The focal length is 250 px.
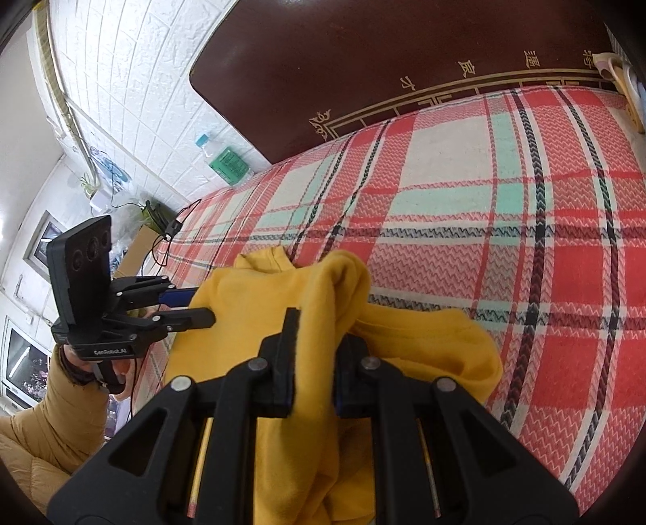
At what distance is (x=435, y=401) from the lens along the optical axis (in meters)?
0.060

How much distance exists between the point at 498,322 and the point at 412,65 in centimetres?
24.7

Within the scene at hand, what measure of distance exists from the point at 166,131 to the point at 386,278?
670 mm

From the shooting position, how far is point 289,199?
0.293 m

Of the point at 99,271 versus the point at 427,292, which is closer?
the point at 427,292

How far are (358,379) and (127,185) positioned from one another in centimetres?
162.3

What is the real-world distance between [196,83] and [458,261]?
467mm

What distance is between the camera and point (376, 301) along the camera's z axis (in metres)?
0.144

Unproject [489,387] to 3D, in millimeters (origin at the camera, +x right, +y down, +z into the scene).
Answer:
(72, 54, 72)

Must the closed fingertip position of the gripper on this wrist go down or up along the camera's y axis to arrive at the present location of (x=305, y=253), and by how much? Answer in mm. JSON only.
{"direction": "up", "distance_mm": 38}

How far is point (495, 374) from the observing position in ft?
0.241

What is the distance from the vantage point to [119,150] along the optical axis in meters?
0.752

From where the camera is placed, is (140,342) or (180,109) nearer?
(140,342)

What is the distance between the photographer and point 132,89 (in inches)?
15.38

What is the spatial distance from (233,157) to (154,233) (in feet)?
2.794

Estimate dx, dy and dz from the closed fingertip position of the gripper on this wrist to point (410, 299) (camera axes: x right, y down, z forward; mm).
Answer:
(53, -11, 2)

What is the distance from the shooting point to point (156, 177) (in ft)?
2.781

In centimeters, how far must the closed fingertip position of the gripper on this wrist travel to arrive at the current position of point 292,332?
3.4

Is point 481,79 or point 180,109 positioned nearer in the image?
point 481,79

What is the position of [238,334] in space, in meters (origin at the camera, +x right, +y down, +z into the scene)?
(-0.053, 0.056, 0.165)

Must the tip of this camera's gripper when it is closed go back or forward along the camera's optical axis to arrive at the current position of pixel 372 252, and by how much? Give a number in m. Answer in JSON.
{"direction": "forward", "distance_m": 0.038}

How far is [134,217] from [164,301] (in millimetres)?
1206

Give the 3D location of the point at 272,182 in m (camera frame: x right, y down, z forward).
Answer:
(-0.062, -0.110, 0.367)

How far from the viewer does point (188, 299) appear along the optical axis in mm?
211

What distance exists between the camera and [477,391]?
0.237 feet

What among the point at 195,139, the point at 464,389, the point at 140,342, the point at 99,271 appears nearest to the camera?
the point at 464,389

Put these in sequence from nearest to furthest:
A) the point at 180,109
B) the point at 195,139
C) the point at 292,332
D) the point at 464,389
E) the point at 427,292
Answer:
the point at 464,389
the point at 292,332
the point at 427,292
the point at 180,109
the point at 195,139
